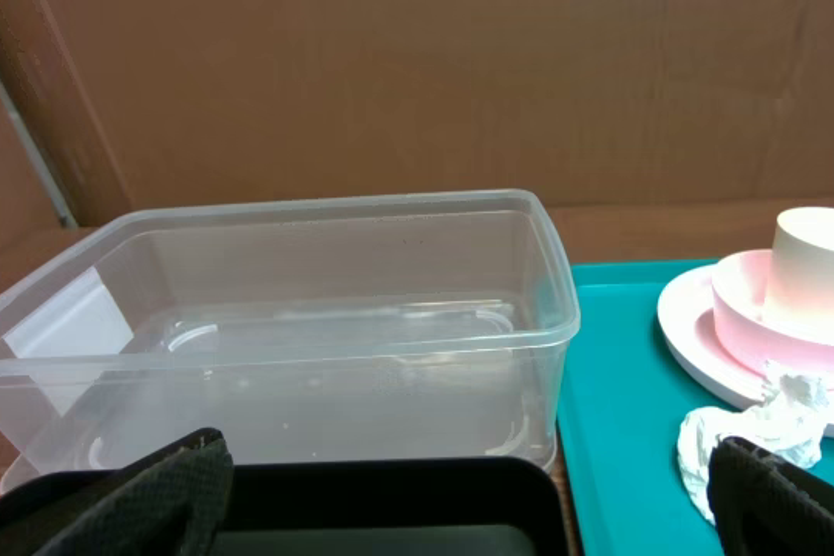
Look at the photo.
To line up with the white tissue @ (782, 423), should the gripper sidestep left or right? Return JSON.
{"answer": "right"}

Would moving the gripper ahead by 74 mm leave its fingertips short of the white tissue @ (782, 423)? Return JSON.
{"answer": true}

